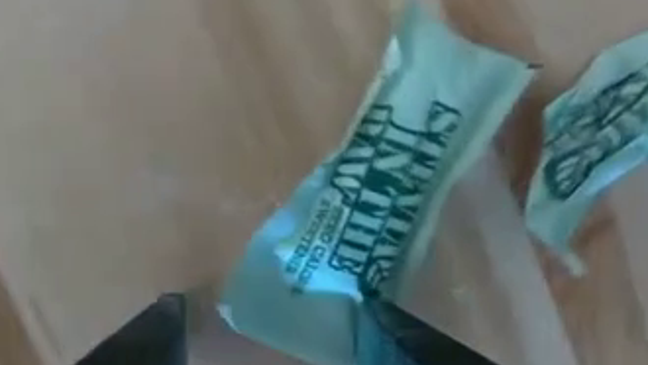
* **the spot at (537, 267) z distance from camera (cm):** 12
* **the spot at (46, 175) depth from viewpoint (cm):** 10
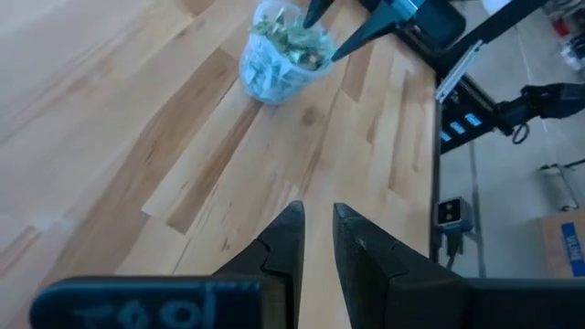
* **the spot at (36, 141) z distance from camera (cm):** 24
* **the spot at (349, 224) depth from viewpoint (cm):** 9
